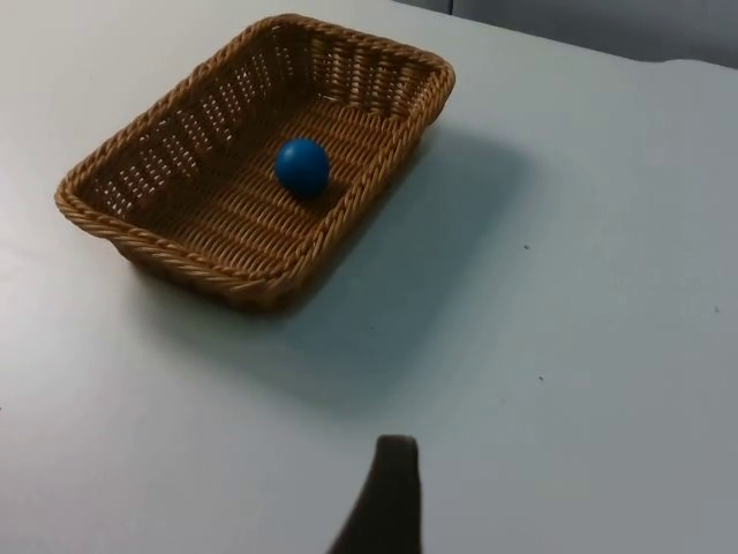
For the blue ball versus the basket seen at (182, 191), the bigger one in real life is the basket.
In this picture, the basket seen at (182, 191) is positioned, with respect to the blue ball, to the left.
